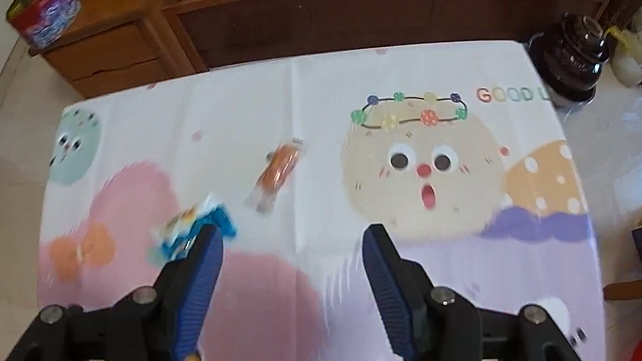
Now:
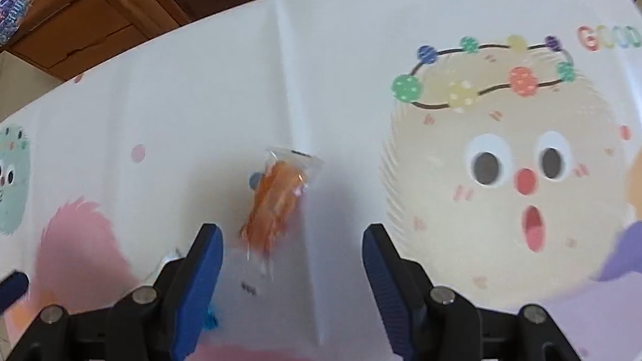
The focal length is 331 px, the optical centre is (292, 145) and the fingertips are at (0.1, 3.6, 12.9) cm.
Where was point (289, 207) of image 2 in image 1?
[287, 169]
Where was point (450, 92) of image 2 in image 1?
[382, 120]
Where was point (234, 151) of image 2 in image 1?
[259, 140]
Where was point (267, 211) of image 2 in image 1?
[274, 170]
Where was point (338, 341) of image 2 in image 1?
[308, 251]
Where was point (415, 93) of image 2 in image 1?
[363, 119]
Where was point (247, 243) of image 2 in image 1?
[261, 186]
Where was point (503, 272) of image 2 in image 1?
[407, 219]
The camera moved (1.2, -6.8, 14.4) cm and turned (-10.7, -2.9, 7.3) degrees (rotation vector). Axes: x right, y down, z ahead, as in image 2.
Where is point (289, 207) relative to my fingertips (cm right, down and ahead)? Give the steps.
In image 1: (287, 169)
Lens distortion: small
With the camera's turn undone = (287, 169) rotated by (10.7, 2.9, -7.3) degrees = (303, 106)
Shift in y = 106 − 207 = -101 px
Pixels from centre = 106 − 145 = -39 px
Depth = (focal length × move down − pixels from centre × move ahead) / shift = (331 × (-6.8) − (-39) × 14.4) / (-101) = (-2250.8 − (-561.6)) / (-101) = -1689.2 / (-101) = 16.7 cm
Right of the camera = (x − centre x) × depth / focal length = (289 − 292) × 16.7 / 331 = -0.2 cm
Down from the camera = (y − centre y) × depth / focal length = (207 − 145) × 16.7 / 331 = 3.1 cm
From the fingertips = (right, down, depth) − fingertips = (-0.2, 3.1, 16.7) − (0.1, 3.6, 12.9) = (-0.3, -0.5, 3.8) cm
Between the fingers? no
